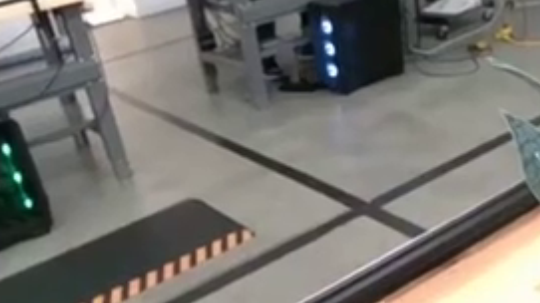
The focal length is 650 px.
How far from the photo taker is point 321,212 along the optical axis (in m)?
2.33

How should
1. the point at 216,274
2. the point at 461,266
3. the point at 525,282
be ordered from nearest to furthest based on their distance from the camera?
the point at 525,282 → the point at 461,266 → the point at 216,274

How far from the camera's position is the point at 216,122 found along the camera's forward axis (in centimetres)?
347.2

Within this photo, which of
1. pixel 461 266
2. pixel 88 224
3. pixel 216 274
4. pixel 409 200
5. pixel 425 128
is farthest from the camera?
pixel 425 128

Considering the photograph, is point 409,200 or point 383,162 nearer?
point 409,200

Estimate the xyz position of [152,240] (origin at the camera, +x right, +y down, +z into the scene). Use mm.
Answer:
(-423, 326, 2370)

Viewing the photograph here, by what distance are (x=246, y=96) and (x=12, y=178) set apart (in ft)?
5.13

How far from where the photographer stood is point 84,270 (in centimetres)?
225.7

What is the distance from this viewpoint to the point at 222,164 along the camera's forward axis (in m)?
2.92

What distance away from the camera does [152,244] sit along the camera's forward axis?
7.668 feet

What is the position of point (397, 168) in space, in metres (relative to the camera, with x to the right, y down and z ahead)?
(0.512, 0.070, 2.562)

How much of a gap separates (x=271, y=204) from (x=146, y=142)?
3.670ft

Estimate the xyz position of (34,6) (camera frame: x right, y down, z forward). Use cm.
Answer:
(-82.8, -50.3, 244.7)

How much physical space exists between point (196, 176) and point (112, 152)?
0.40 meters

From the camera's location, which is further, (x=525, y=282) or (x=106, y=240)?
(x=106, y=240)

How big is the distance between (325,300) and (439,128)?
98.85 inches

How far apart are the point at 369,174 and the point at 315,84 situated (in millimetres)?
1220

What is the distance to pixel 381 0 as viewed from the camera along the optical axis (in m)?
3.46

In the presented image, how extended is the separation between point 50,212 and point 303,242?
1.19 m

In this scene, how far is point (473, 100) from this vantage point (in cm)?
310.5

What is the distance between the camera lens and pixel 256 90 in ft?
11.55

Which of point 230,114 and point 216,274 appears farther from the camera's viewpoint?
point 230,114

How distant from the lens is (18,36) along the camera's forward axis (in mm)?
2812
